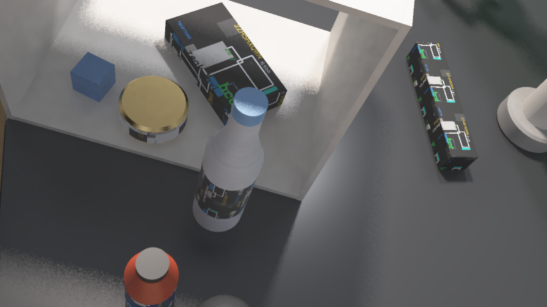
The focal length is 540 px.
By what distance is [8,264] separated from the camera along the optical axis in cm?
57.8

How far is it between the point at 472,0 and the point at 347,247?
55.0 cm

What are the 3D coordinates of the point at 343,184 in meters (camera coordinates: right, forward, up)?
(0.092, 0.717, -0.041)

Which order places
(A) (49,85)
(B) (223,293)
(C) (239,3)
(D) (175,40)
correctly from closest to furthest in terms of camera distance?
(B) (223,293) < (A) (49,85) < (D) (175,40) < (C) (239,3)

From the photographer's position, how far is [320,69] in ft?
2.61

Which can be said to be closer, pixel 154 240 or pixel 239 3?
pixel 154 240

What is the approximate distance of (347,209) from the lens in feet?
2.30

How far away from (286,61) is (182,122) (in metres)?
0.20

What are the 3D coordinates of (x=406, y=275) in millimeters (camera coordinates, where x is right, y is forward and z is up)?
(165, 672, -151)

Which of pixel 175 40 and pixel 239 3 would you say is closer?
pixel 175 40

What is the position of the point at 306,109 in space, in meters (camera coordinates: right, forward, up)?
(0.046, 0.756, 0.062)

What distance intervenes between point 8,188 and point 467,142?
58.5 cm

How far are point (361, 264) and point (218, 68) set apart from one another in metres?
0.31

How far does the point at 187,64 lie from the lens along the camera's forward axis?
0.73 meters

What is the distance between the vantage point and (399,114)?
2.613 ft

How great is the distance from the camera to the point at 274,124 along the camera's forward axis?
28.79 inches

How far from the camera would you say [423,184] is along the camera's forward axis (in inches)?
29.33

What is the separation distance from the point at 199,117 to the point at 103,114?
0.12 meters

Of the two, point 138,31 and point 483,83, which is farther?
point 483,83

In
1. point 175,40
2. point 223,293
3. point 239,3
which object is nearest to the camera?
point 223,293

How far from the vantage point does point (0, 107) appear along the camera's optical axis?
1397 mm

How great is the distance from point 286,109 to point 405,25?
34.4 cm

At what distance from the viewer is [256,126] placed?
479 mm
